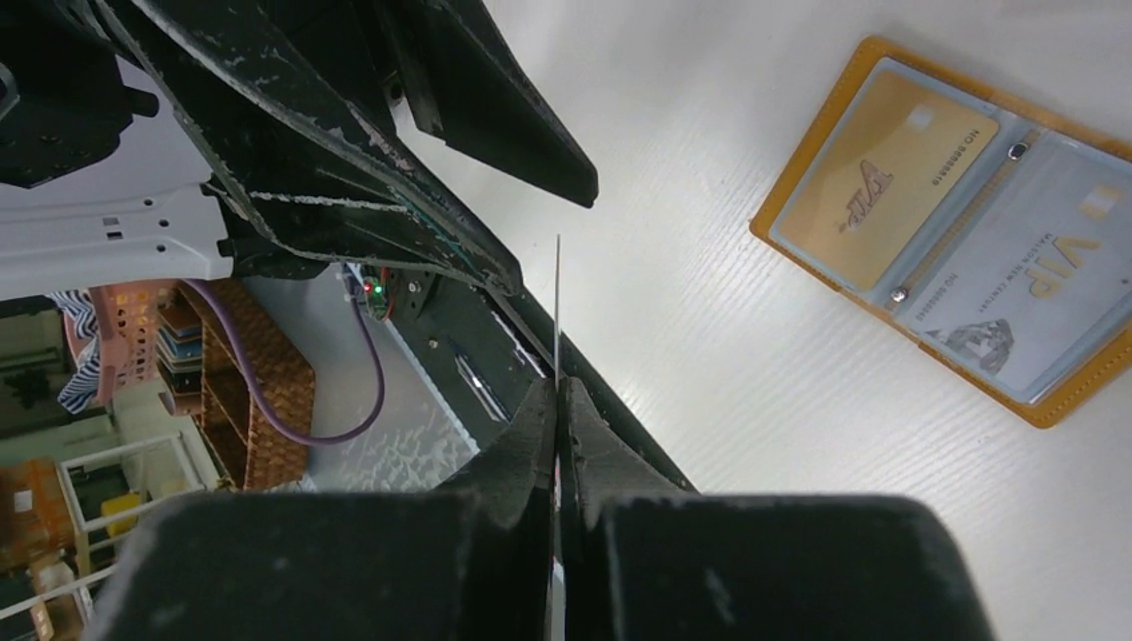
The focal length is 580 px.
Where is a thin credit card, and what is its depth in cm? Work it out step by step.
Position in the image: (905, 146)
Edges: (831, 140), (931, 212)
Apparent size = √((931 - 831)² + (212 - 140)²) = 123 px
True size ≈ 5.5 cm
Depth = focal length · true size / apparent size = 580 · 5.5 / 123 = 25.9 cm
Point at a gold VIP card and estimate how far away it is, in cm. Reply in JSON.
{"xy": [949, 206], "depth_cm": 24.6}
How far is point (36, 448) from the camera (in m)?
3.680
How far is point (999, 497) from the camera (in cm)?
26.0
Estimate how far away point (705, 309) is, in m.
0.344
